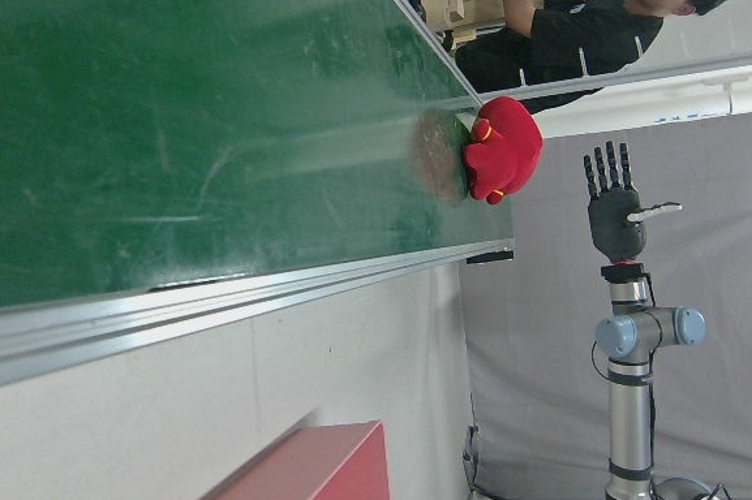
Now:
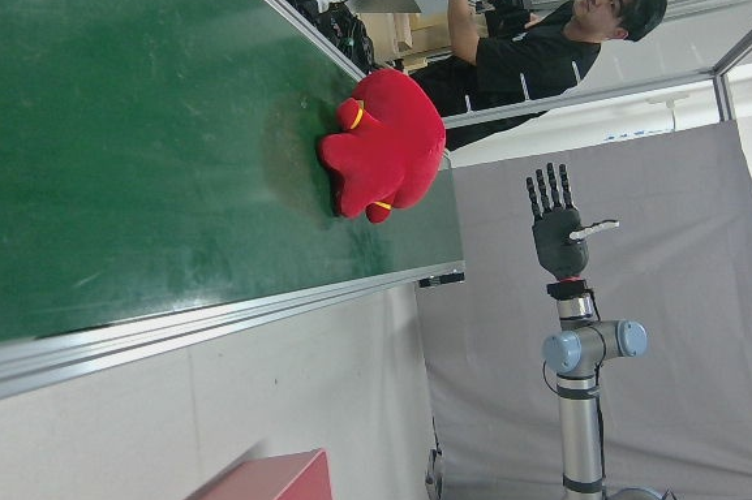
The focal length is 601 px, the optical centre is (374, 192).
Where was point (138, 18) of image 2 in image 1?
out of view
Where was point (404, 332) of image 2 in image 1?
[447, 309]
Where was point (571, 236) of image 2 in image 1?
[629, 218]
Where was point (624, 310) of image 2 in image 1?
[678, 298]
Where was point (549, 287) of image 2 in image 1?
[603, 269]
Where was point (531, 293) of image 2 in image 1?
[579, 275]
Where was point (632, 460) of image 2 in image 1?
[677, 449]
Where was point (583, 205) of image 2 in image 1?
[641, 186]
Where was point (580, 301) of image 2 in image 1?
[635, 285]
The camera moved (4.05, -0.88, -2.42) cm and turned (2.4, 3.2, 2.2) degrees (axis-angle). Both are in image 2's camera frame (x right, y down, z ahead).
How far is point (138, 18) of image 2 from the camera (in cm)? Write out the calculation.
Same point in image 1: out of view, so can't triangulate
Depth by eye: about 33.6 cm
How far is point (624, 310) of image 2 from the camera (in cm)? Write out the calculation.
Same point in image 1: (678, 298)
Lens distortion: small
With the camera's turn undone = (678, 298) rotated by (-2.4, -3.2, -2.2) degrees = (643, 310)
Parallax in x = 643 - 624 = 19 px
Pixels from centre = 643 - 374 = 269 px
Depth = (focal length * move right - pixels from centre * move ahead) / parallax = (601 * 4.05 - 269 * (-2.42)) / 19 = (2434.05 - (-650.98)) / 19 = 3085.03 / 19 = 162.4 cm
